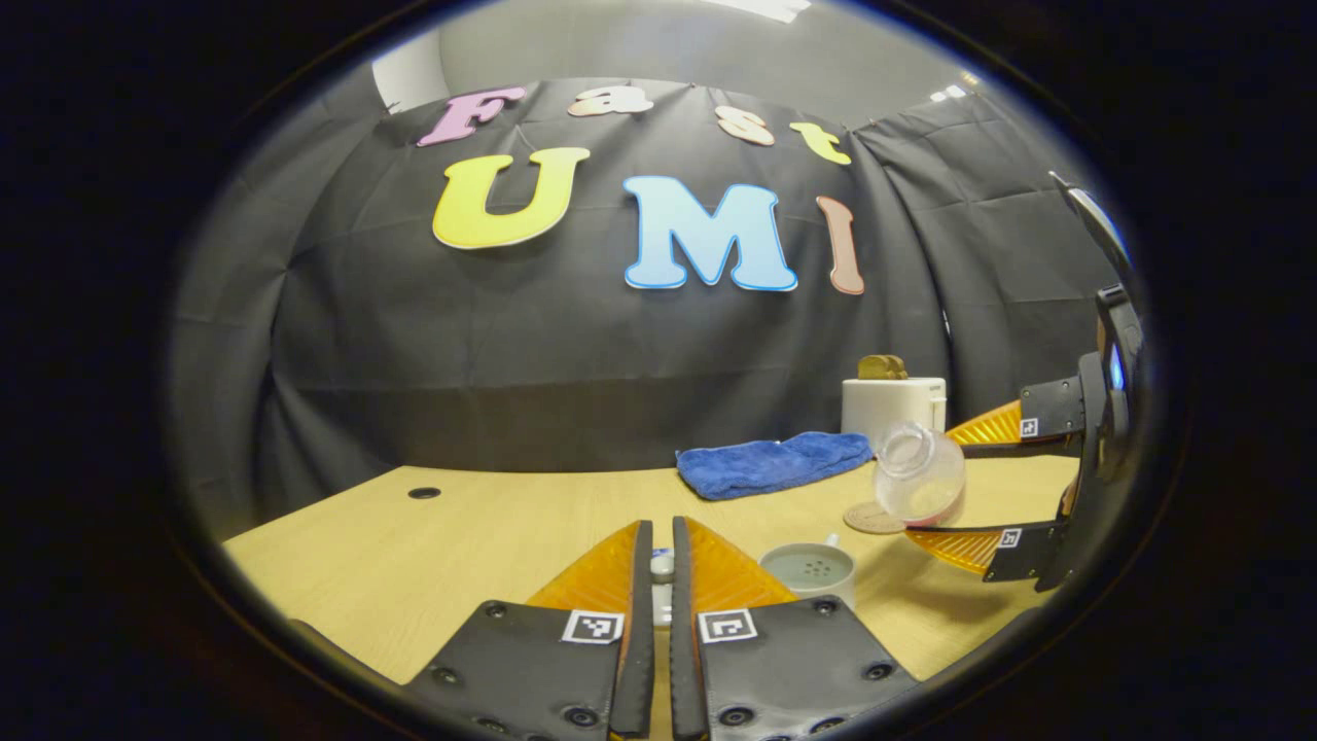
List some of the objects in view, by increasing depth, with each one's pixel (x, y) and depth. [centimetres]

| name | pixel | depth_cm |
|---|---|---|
| white mug | [808, 569] | 17.1 |
| round brown coaster | [865, 517] | 30.2 |
| colorful letter | [461, 219] | 52.0 |
| blue towel | [759, 466] | 52.6 |
| white mug | [869, 408] | 57.8 |
| colorful letter | [668, 212] | 61.0 |
| colorful letter | [845, 276] | 70.3 |

